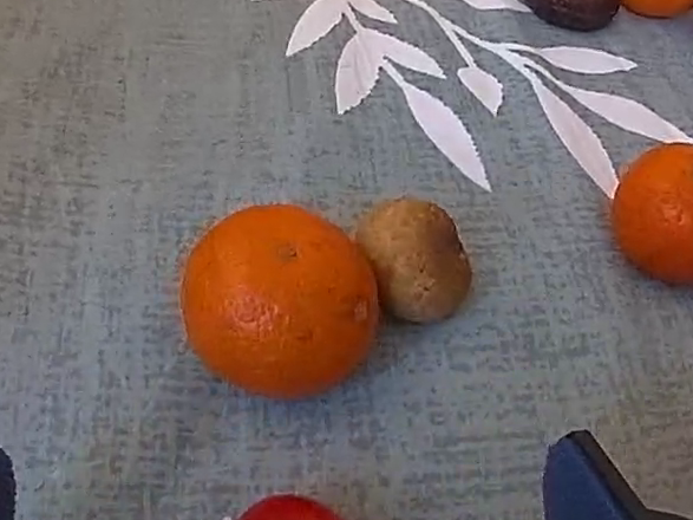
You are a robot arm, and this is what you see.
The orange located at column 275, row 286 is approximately 38 millimeters in width.
